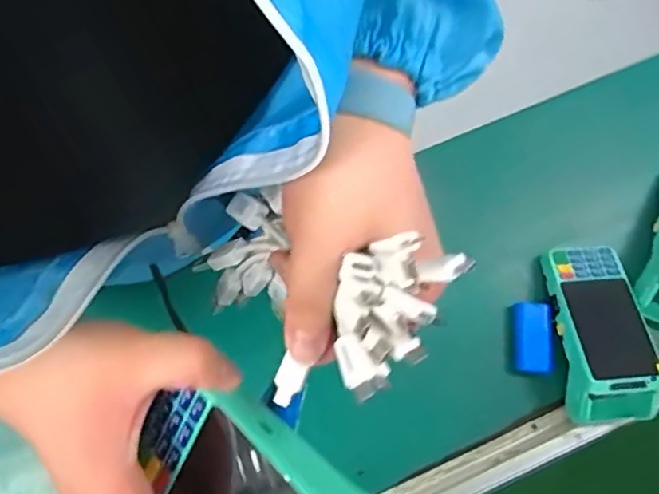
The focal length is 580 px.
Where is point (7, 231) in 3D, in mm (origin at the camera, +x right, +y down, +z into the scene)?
(-182, -9, 324)

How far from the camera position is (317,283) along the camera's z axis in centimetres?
25.0

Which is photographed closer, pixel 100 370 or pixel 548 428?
pixel 100 370

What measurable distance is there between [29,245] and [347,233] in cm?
19.8

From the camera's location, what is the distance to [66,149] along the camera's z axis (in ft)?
1.099

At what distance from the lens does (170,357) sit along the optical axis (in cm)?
26.8

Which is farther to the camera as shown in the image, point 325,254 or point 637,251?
point 637,251

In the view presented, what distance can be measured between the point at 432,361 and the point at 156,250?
379mm

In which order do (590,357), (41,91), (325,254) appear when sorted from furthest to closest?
(590,357) > (41,91) > (325,254)

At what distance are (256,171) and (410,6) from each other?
97 mm

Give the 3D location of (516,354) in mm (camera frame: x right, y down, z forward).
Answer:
(189, 109, 601)

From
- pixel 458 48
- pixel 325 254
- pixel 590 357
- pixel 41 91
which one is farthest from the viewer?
pixel 590 357

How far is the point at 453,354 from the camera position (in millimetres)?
639

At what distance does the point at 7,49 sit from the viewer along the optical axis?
12.33 inches

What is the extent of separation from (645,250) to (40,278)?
574 millimetres

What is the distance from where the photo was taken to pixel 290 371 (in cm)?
26.0

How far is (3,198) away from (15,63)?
0.247 feet

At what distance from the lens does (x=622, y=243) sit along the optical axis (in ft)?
2.098

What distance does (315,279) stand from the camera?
0.250 metres

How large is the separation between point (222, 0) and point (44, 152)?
13.4 centimetres

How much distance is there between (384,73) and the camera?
0.838 ft

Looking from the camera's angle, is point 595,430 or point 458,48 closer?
point 458,48

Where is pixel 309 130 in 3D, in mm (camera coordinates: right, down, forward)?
(-8, -49, 247)
